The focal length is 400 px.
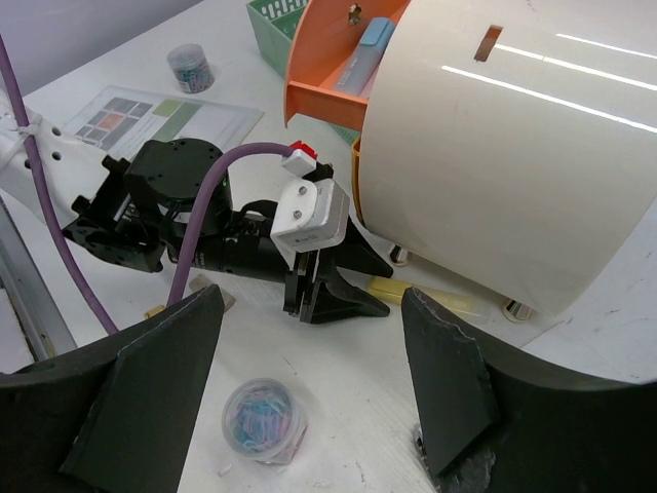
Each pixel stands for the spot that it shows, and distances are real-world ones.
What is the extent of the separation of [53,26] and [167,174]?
0.713 metres

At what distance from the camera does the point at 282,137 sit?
571 millimetres

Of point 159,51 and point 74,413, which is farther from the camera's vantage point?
point 159,51

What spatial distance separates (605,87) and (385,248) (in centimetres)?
26.8

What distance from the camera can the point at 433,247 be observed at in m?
0.311

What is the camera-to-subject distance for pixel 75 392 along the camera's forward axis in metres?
0.063

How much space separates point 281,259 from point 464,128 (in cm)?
17.4

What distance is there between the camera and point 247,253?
0.334 meters

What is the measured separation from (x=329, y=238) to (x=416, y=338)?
150mm

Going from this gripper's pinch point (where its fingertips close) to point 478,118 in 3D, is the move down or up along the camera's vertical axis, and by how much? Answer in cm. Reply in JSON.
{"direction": "up", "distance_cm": 9.2}

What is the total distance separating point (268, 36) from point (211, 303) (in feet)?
1.922

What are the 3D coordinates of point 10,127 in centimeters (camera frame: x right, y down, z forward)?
(-22.5, -8.8, 28.1)

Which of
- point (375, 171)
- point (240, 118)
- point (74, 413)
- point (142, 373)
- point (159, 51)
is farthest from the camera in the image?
point (159, 51)

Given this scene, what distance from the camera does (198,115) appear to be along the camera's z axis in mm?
626

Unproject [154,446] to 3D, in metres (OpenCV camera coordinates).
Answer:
(-0.040, 0.045, 0.092)

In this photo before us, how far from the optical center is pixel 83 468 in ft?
0.225

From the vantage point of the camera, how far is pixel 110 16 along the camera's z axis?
31.04 inches

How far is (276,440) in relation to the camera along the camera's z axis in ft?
1.012

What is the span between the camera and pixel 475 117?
0.737 ft

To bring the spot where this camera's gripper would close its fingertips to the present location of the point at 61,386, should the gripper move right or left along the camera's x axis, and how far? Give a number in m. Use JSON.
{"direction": "left", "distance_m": 0.034}

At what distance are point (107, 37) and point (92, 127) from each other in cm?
28.5

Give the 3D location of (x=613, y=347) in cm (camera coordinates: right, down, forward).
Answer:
(25.1, 8.4, 35.0)

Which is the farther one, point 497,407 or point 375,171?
point 375,171

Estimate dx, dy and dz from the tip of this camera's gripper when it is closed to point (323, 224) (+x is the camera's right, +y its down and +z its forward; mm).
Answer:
(3, -35, 109)

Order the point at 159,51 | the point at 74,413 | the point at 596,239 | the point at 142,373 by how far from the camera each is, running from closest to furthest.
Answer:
the point at 74,413 → the point at 142,373 → the point at 596,239 → the point at 159,51

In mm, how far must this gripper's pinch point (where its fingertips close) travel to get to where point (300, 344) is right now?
257

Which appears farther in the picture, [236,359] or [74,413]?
[236,359]
